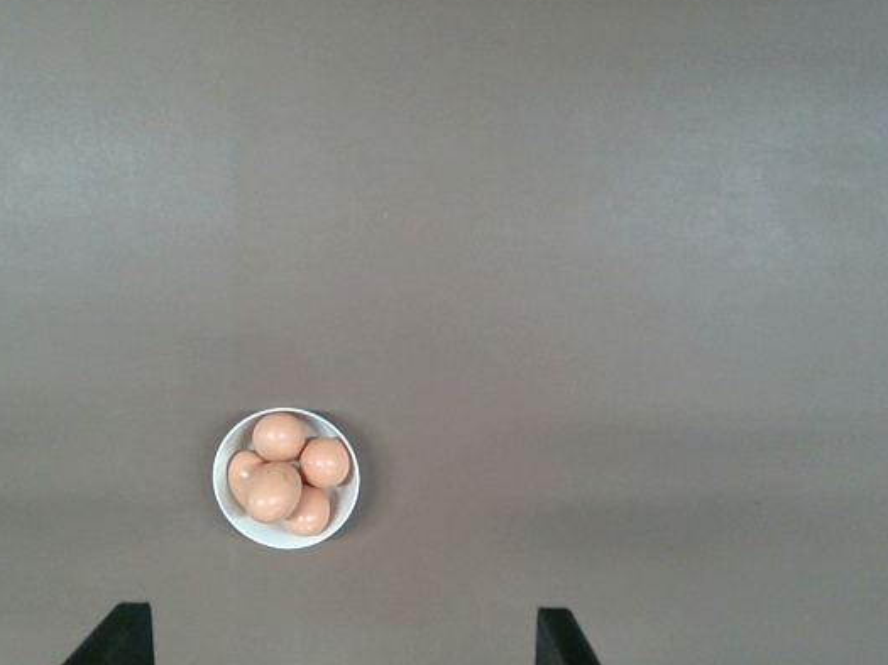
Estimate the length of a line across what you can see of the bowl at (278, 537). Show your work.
True span: about 12.0 cm
Edge pixels: (213, 478), (359, 478)
Span in the image = 359 - 213 = 146 px
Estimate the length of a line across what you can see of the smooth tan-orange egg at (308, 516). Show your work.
True span: about 4.1 cm
Edge pixels: (298, 534), (324, 491)
Span in the image = sqrt((324 - 298)^2 + (534 - 491)^2) = 50 px
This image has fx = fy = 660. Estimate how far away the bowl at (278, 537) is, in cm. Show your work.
Depth = focal length * true span / span in the image = 660 * 12.0 / 146 = 54.2 cm
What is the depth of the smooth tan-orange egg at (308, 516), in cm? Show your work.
Depth = focal length * true span / span in the image = 660 * 4.1 / 50 = 54.1 cm
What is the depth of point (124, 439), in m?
0.57
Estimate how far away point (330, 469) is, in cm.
52.5
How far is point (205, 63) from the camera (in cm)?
52.2
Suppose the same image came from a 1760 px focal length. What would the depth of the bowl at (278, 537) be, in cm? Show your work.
Depth = focal length * true span / span in the image = 1760 * 12.0 / 146 = 144.7 cm
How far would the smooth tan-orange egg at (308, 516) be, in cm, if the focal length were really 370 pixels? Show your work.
Depth = focal length * true span / span in the image = 370 * 4.1 / 50 = 30.3 cm
